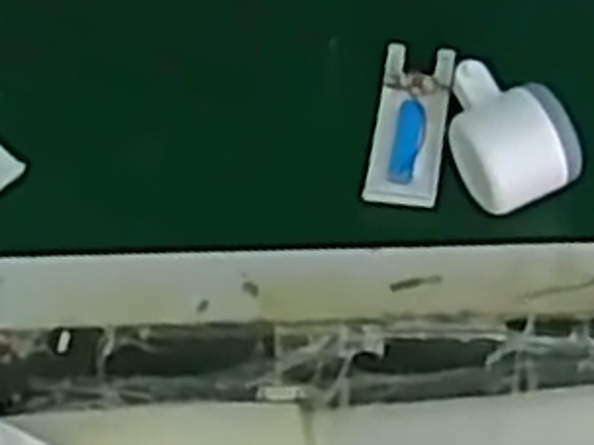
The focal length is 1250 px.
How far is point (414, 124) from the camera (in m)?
0.708
